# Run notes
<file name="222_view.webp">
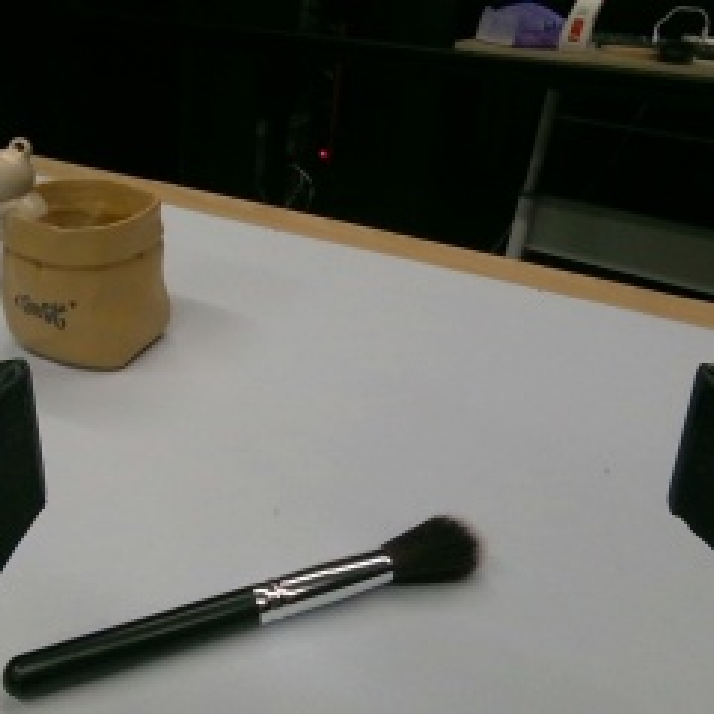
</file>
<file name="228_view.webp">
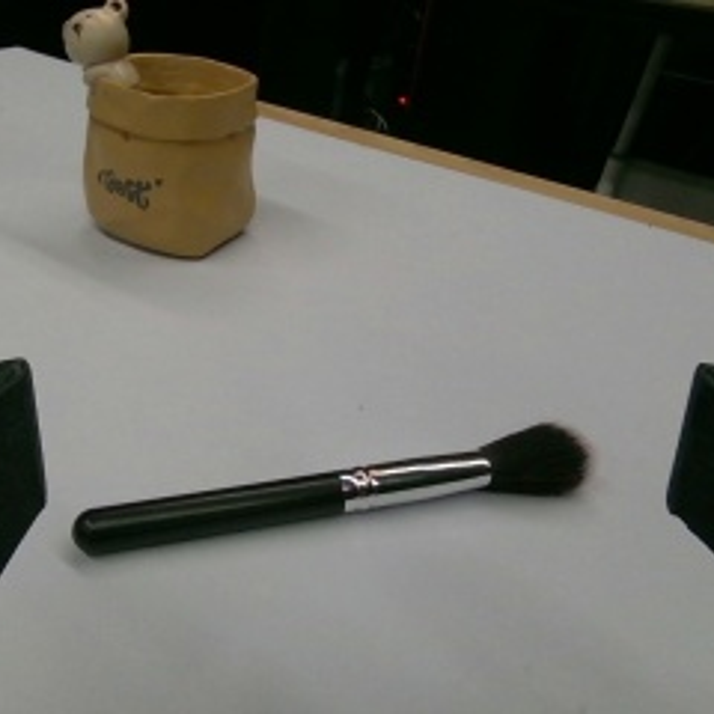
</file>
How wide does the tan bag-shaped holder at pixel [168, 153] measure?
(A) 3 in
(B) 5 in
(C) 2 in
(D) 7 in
(A)
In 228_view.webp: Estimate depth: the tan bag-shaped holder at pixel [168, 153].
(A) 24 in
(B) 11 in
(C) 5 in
(B)
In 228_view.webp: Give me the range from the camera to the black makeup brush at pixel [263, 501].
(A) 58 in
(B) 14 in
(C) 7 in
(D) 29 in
(C)
